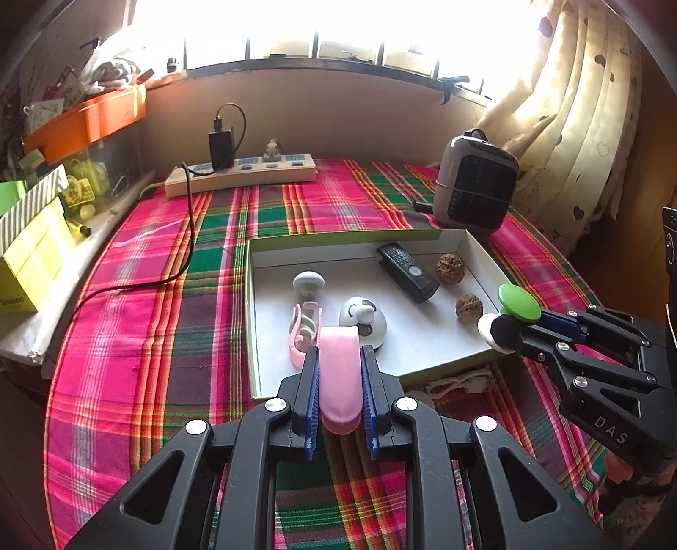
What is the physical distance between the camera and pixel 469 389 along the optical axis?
0.170m

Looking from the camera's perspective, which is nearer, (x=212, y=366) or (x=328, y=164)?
(x=212, y=366)

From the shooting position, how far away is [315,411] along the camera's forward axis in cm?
8.1

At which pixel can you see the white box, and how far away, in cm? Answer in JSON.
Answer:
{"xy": [468, 243], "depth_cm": 27.1}

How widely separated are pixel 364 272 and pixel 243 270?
119 mm

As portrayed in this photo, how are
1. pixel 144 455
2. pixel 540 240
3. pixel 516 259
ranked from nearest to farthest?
pixel 144 455 → pixel 516 259 → pixel 540 240

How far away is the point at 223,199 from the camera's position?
0.342 metres

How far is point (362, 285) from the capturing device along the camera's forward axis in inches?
9.53

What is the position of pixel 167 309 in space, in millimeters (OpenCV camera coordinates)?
(-156, 19, 201)

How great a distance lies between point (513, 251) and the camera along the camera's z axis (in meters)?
0.328

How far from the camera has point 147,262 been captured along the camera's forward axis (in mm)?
235

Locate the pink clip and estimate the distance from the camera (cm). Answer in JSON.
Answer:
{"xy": [339, 379], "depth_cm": 10.1}

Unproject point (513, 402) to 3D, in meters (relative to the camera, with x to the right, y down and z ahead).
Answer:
(0.148, 0.097, 0.168)

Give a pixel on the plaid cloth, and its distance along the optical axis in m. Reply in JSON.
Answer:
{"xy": [127, 339], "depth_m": 0.170}

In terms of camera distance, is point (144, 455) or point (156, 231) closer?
point (144, 455)

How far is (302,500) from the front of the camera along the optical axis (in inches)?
4.60

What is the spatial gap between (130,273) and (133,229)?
10.5 centimetres

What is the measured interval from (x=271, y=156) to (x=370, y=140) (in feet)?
0.807

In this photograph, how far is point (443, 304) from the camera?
236 mm

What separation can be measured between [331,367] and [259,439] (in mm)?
47
